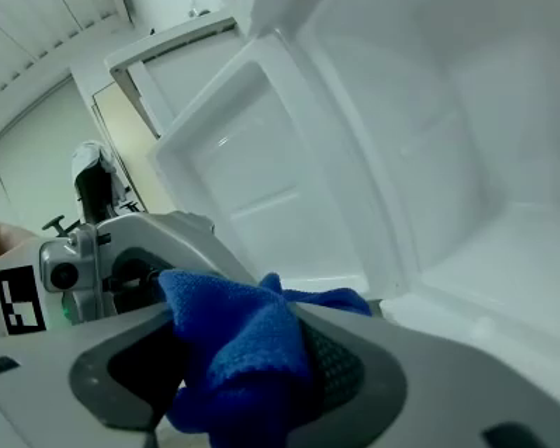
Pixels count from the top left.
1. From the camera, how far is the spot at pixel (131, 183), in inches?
75.5 in
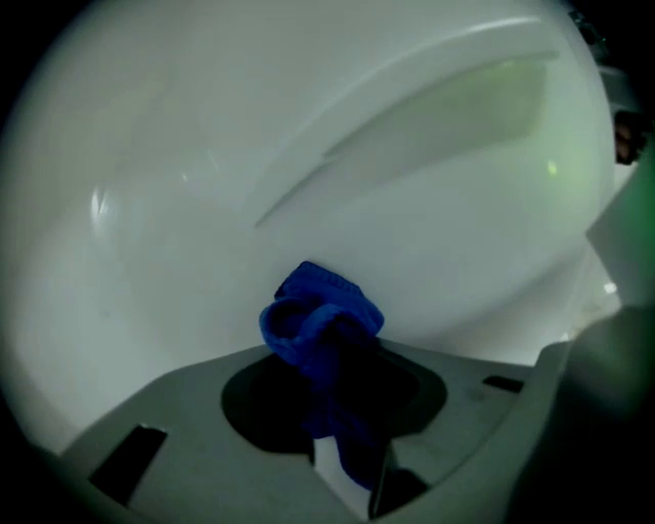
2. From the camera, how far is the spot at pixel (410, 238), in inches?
3.0 in
